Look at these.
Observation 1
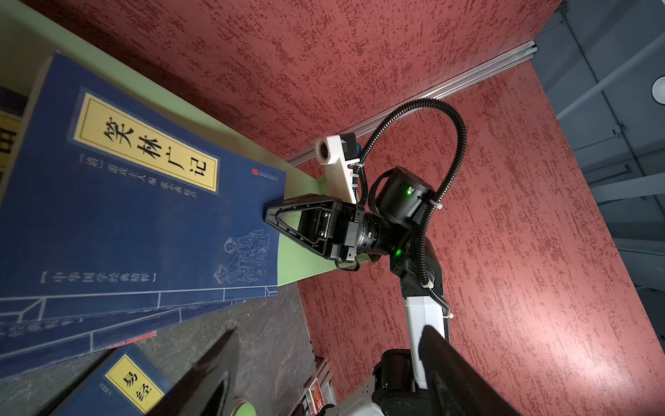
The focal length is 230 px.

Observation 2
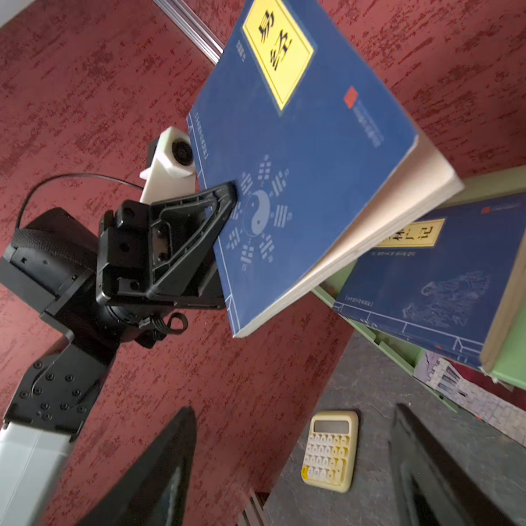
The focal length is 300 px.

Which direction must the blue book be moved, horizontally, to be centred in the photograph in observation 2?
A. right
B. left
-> B. left
